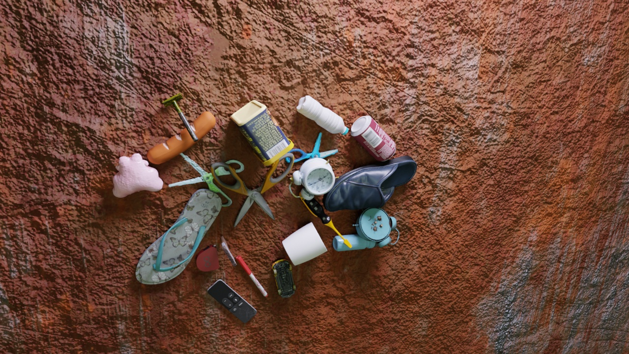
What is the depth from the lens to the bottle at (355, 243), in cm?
118.9
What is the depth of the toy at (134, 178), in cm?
94.2
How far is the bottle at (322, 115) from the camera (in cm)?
104.9
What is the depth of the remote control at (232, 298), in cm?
113.5
